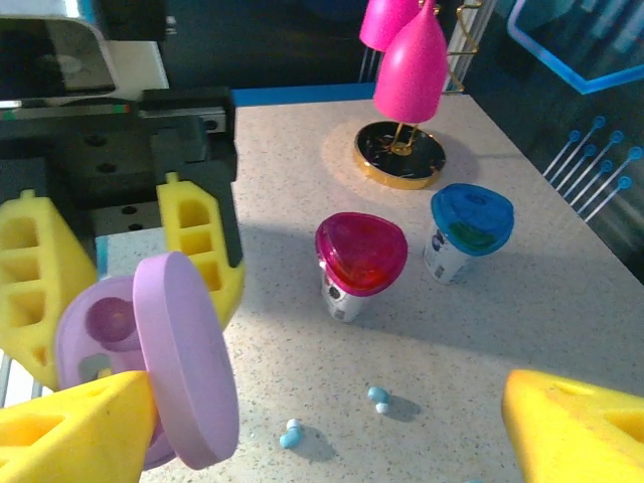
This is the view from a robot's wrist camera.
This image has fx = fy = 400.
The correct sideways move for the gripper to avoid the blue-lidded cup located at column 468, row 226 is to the left.
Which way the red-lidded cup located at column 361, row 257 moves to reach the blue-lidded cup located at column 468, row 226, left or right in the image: right.
